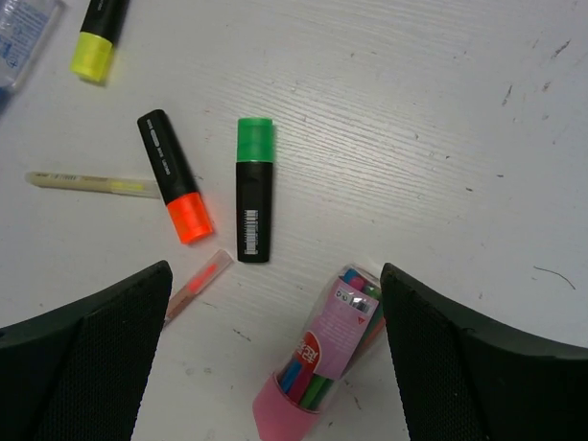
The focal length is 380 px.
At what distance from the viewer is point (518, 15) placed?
0.259 metres

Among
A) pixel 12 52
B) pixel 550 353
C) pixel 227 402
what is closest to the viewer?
pixel 550 353

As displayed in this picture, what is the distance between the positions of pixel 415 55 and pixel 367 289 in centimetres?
17.0

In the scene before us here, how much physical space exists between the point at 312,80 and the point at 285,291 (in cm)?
15.9

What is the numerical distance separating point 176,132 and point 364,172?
0.491ft

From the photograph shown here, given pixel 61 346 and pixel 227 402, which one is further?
pixel 227 402

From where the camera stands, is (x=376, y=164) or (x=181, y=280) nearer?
(x=376, y=164)

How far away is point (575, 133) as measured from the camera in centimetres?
25.1

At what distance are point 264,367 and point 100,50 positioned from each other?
0.279 meters

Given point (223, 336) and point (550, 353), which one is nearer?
point (550, 353)

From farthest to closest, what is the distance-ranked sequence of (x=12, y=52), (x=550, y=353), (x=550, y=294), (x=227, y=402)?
(x=12, y=52) > (x=227, y=402) > (x=550, y=294) > (x=550, y=353)

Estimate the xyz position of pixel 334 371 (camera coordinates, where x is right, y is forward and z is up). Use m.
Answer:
(0.025, 0.232, -0.094)

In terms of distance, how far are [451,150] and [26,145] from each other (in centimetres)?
34.5

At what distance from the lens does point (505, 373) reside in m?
0.063

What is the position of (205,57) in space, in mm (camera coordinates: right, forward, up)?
(-69, 295, 128)

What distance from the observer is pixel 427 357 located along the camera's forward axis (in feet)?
0.323

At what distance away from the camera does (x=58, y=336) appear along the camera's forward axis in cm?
7.8

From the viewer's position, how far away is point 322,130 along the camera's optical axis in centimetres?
27.8

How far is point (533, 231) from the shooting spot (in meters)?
0.253

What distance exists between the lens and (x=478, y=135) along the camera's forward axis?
0.855ft

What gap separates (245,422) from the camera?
282 millimetres

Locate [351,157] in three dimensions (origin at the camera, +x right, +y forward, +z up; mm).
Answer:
(42, 274, 45)

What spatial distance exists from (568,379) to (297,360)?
206mm
